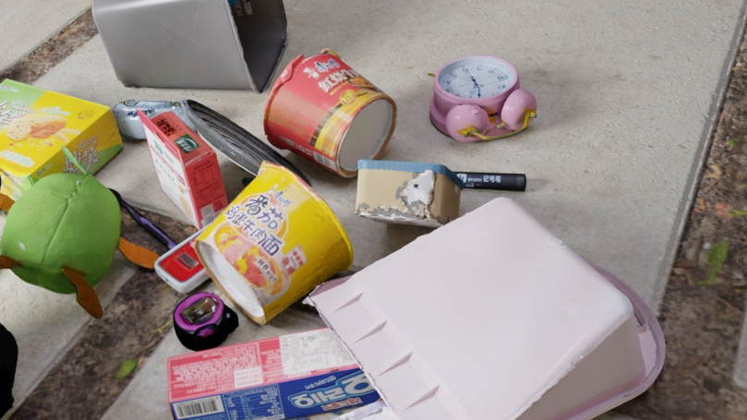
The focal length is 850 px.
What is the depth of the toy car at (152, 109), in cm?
112.7
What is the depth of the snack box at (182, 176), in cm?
98.2
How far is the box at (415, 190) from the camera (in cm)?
86.5
